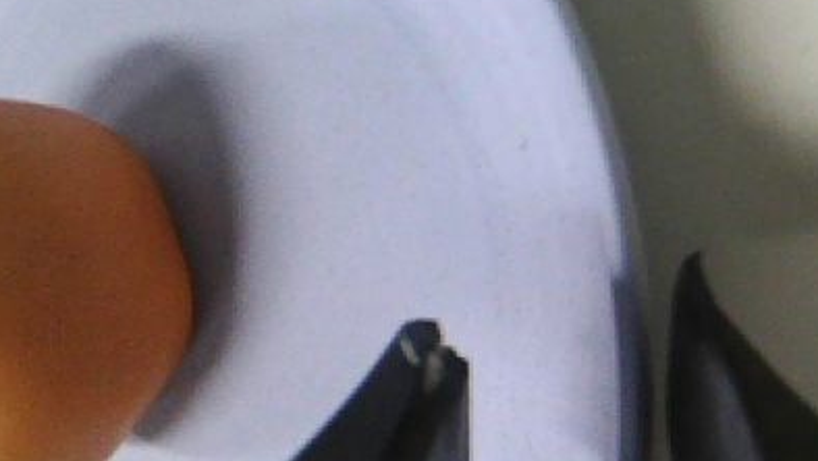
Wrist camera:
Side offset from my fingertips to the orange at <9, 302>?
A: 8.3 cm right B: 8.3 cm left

B

